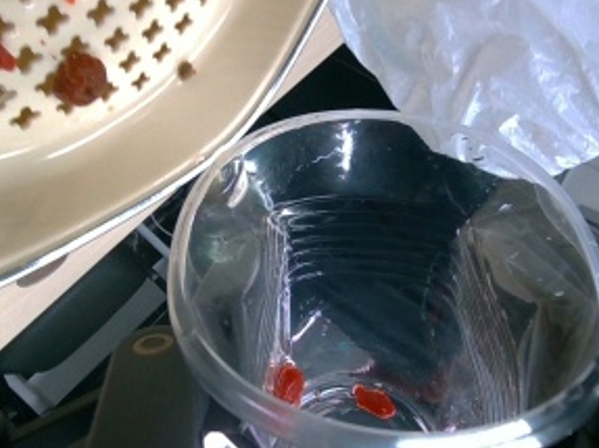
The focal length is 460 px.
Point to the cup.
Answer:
(389,296)

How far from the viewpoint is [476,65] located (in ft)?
0.636

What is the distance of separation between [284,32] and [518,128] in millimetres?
118

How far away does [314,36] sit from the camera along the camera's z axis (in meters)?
0.510

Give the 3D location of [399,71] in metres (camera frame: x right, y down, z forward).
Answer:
(0.054, -0.082, 0.244)

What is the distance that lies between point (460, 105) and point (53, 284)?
1.107 feet

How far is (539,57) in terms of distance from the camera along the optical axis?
17.5 cm

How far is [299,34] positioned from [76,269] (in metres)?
0.320

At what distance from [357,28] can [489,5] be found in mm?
80

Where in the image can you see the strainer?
[44,192]

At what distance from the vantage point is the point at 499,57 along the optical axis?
0.603 ft

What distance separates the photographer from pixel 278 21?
0.155 meters

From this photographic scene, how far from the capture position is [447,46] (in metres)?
0.197

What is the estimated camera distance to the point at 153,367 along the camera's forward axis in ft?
0.226

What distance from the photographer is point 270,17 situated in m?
0.155

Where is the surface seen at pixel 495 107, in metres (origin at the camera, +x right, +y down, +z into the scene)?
(0.090, -0.054, 0.203)

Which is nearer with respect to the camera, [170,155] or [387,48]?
[170,155]
